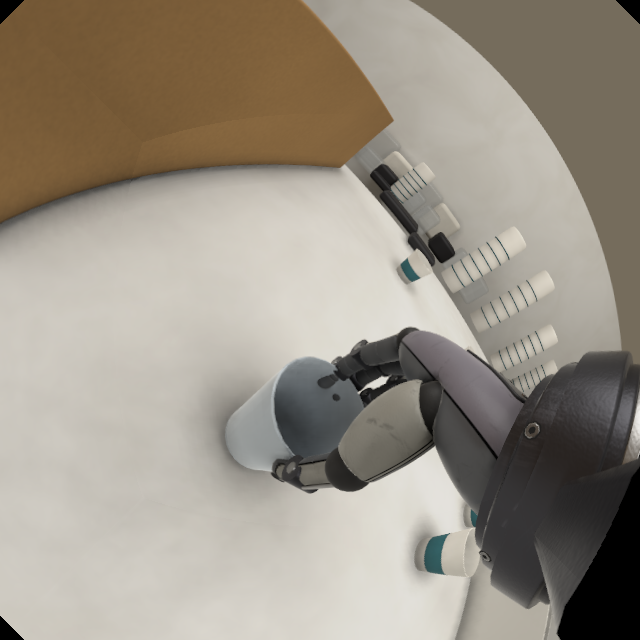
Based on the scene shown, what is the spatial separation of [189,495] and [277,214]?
1.239ft

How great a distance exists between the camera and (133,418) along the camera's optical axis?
139 millimetres

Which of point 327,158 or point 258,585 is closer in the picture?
point 258,585

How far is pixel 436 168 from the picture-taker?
1.17m

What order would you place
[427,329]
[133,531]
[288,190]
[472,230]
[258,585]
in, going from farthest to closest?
[472,230]
[427,329]
[288,190]
[258,585]
[133,531]

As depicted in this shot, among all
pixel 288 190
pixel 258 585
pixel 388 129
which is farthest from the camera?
pixel 388 129

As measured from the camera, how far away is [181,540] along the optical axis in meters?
0.12

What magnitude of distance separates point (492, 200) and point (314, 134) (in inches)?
47.68

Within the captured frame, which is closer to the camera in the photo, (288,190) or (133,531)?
(133,531)

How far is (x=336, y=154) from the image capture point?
645 millimetres

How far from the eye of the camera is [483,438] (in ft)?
0.16

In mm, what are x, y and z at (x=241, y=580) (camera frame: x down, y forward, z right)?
(193, 120, -58)

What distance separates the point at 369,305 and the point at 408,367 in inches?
14.02

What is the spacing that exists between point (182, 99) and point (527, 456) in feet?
1.06

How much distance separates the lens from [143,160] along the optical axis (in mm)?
202

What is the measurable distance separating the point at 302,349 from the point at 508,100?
5.431 ft

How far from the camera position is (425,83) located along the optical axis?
0.93 meters

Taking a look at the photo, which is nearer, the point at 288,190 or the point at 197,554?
the point at 197,554

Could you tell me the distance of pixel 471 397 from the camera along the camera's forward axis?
0.06 m

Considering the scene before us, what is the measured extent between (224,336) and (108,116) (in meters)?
0.23

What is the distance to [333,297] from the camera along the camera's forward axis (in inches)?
14.88

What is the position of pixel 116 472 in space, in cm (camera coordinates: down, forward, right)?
(9.8, 11.2, -13.1)

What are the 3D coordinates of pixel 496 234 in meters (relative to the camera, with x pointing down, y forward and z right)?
(-0.487, 1.206, 1.004)
